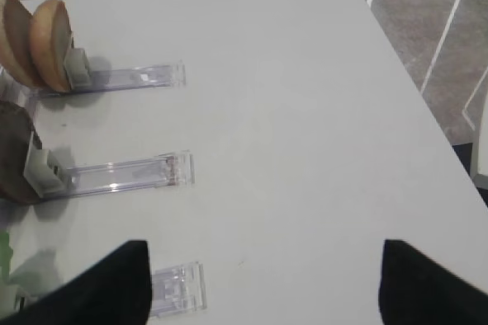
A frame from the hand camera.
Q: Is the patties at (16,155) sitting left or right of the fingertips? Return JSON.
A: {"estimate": "left"}
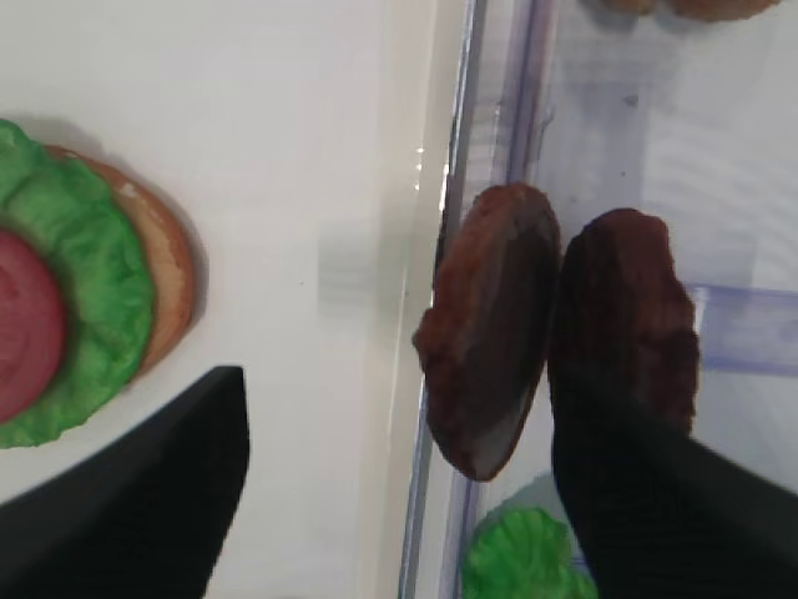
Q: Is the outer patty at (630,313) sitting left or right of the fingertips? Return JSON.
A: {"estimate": "right"}
